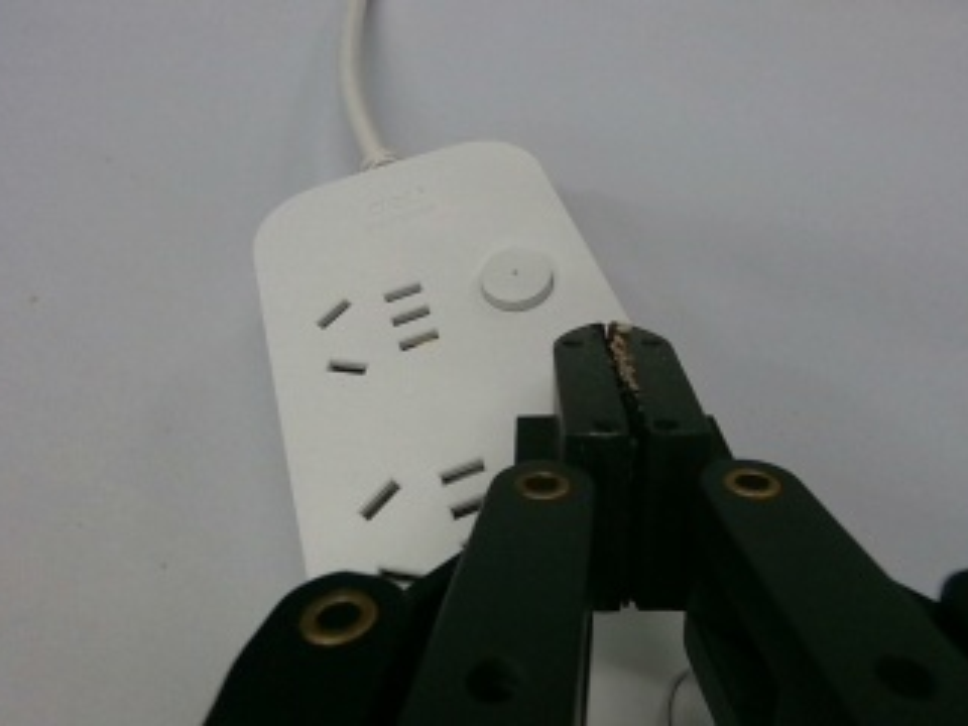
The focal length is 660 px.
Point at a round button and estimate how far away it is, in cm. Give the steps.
Position in the image: (518, 267)
Endpoints: (482, 279), (552, 279)
Size in pixels = 552 - 482 = 70 px
Real size ≈ 1.4 cm
Distance from the camera = focal length × real size / size in pixels = 660 × 1.4 / 70 = 13.2 cm
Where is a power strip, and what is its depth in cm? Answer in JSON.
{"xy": [428, 267], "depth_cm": 13.7}
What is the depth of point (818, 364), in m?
0.15
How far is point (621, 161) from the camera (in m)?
0.20
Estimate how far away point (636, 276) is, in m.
0.17
